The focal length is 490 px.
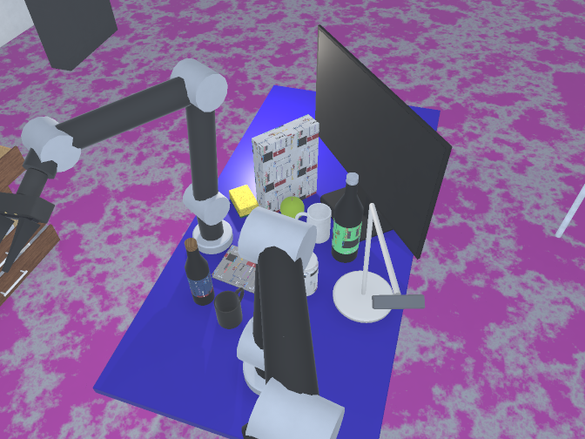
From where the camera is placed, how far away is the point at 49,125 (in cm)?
105.9

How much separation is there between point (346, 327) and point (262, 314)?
0.509 metres

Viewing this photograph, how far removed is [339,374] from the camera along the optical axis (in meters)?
1.201

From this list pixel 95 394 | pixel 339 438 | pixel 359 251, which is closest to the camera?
pixel 339 438

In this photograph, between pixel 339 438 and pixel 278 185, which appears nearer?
pixel 339 438

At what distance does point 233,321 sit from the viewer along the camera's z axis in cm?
126.5

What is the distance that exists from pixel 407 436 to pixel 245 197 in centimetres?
114.5

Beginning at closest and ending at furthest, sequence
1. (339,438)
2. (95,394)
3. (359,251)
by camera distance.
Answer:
(339,438) → (359,251) → (95,394)

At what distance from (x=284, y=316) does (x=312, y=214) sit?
702 millimetres

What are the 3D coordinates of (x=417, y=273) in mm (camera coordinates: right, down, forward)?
(612, 267, 2454)

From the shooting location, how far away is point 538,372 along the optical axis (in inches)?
82.98

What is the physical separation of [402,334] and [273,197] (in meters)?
1.075

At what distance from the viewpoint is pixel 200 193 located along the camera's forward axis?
1.310m

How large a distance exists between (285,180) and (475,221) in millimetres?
1560

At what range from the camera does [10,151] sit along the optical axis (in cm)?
209.2

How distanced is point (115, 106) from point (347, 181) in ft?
1.878

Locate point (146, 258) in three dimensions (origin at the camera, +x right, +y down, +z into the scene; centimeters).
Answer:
(-75.5, 20.1, 253.1)

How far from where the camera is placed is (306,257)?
936 mm

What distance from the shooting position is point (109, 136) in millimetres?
1095

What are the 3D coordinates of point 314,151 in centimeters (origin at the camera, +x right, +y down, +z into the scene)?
(6.6, -20.2, 148.7)

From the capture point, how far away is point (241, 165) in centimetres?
172.1

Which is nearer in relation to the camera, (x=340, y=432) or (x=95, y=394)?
(x=340, y=432)
